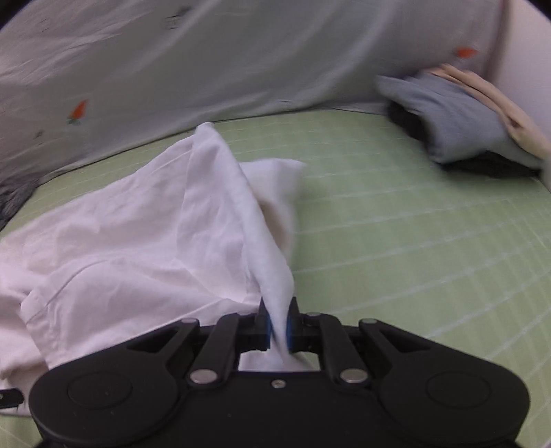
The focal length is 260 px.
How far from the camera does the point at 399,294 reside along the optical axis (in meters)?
0.213

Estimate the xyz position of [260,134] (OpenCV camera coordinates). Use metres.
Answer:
(-0.037, -0.190, 0.429)

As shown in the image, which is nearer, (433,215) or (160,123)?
(433,215)

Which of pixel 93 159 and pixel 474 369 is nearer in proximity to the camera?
pixel 474 369

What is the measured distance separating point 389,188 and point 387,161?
69 millimetres

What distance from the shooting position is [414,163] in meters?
0.353

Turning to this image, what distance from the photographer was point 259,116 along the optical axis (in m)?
0.480

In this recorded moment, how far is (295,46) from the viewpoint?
367 mm

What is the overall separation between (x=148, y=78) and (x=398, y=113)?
47.0cm

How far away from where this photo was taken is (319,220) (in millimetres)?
283

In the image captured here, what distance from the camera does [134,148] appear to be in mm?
451

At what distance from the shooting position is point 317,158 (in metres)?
0.366

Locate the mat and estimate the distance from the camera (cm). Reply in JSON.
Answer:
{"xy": [413, 224], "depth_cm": 27.1}

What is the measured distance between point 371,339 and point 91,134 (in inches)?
23.52

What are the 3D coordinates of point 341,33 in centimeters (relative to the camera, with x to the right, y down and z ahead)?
(10.7, -37.5, 34.3)

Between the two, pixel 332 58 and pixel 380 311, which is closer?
pixel 380 311

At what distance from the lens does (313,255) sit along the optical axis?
0.251 m

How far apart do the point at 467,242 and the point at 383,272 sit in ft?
0.415
